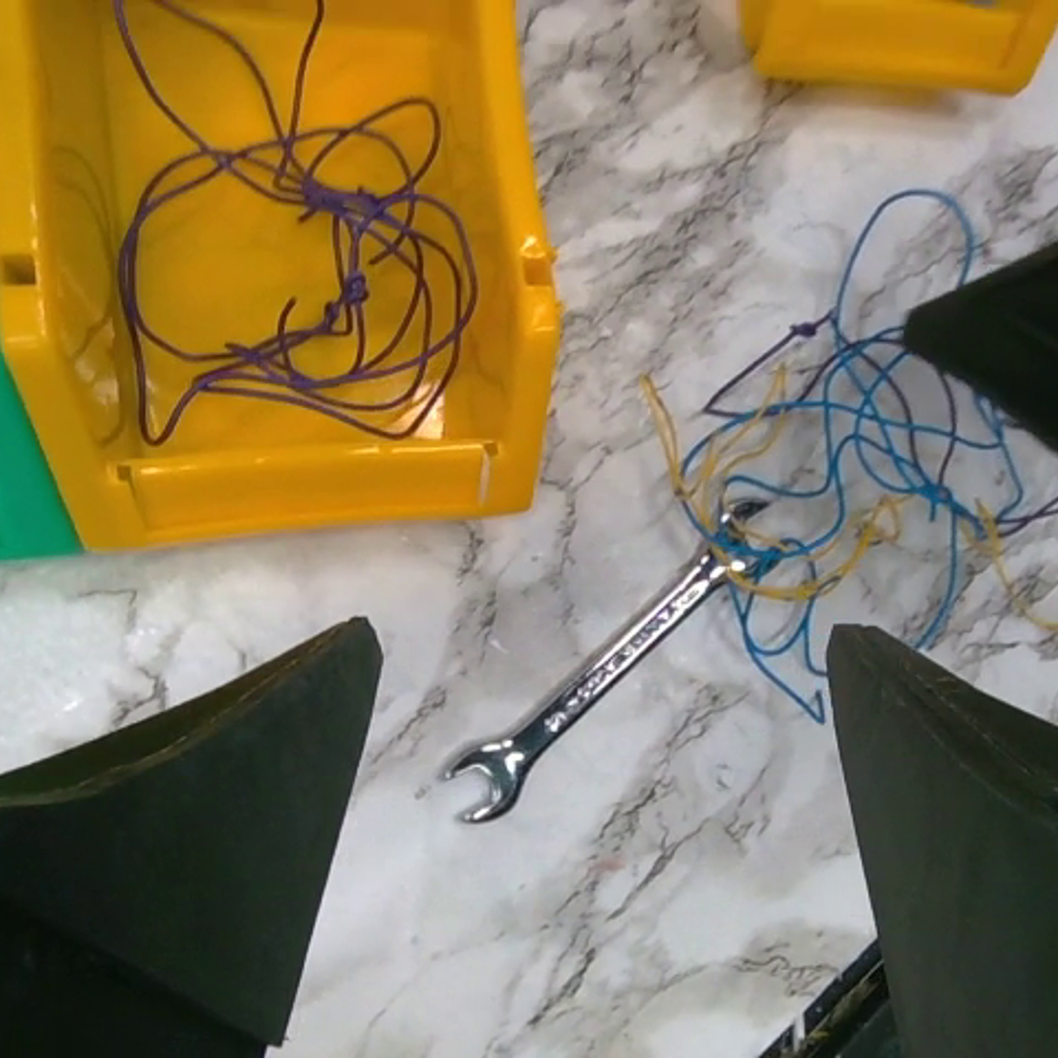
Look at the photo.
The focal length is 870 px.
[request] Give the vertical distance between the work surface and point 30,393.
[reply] 7.2 cm.
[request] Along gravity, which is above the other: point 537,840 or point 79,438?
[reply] Point 79,438.
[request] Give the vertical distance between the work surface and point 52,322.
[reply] 8.0 cm.
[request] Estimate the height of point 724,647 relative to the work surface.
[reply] 0.0 cm.
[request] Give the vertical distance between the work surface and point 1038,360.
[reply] 10.6 cm.
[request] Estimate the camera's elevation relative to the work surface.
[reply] 28.8 cm.
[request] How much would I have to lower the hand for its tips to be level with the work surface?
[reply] 14.4 cm.
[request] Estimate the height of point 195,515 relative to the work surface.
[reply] 3.8 cm.
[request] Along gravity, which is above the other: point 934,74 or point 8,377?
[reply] Point 8,377.
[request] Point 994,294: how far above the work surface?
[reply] 10.0 cm.
